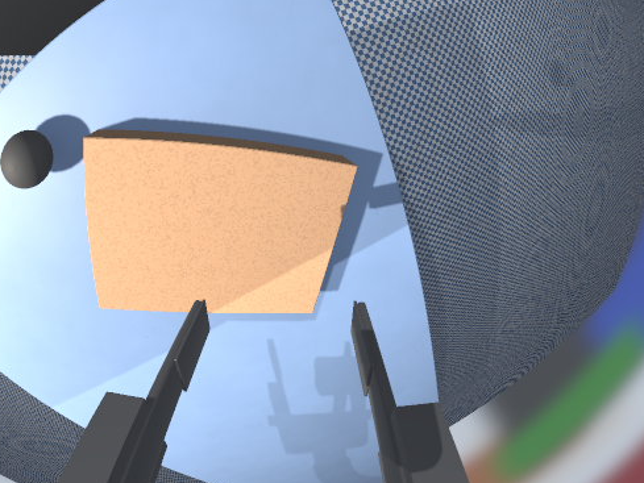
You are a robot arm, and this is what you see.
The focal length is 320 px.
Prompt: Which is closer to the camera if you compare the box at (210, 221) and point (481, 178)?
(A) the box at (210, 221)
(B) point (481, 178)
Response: A

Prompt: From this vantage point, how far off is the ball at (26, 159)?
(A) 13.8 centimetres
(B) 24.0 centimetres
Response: A

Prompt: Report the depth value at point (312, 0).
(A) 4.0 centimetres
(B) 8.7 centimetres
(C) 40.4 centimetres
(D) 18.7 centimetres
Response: D

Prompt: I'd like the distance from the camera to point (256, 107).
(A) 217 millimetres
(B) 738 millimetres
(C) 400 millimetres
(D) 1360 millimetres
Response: A

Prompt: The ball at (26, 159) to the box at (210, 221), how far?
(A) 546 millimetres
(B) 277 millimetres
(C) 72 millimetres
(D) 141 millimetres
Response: D

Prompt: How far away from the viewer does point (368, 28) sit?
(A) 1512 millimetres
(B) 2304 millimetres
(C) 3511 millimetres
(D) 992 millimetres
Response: D

